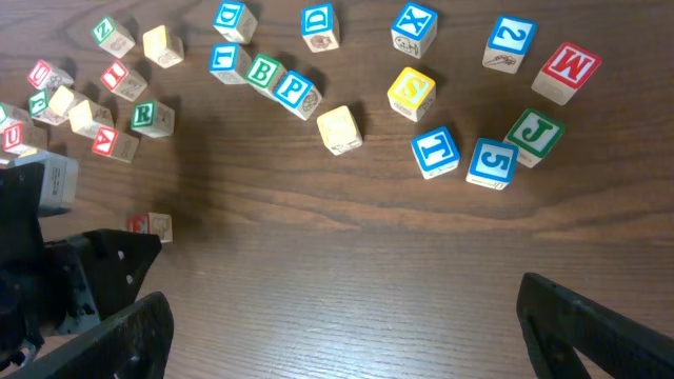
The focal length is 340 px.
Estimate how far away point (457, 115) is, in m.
0.301
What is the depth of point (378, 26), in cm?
33.8
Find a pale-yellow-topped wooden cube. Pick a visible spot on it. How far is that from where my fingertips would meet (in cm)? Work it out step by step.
Where the fingertips would meet: at (332, 313), depth ≈ 9.5 cm
Pale-yellow-topped wooden cube: at (162, 45), depth ≈ 37.4 cm
Forward = object depth - fingertip depth = 37.4 - 9.5 = 27.9 cm
Right of the fingertips ≈ -18.8 cm
Down from the fingertips ≈ -19.1 cm
Distance = sqrt(forward^2 + right^2 + down^2) = sqrt(27.9^2 + (-18.8)^2 + (-19.1)^2) = 38.7 cm
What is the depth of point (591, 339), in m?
0.068
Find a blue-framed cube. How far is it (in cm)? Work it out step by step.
Location: (434, 146)
Edge pixels: (428, 133), (444, 173)
Size in pixels = sqrt((444 - 428)^2 + (173 - 133)^2) = 43 px
True size ≈ 3.5 cm
Distance = focal length * true size / size in pixels = 340 * 3.5 / 43 = 27.7 cm
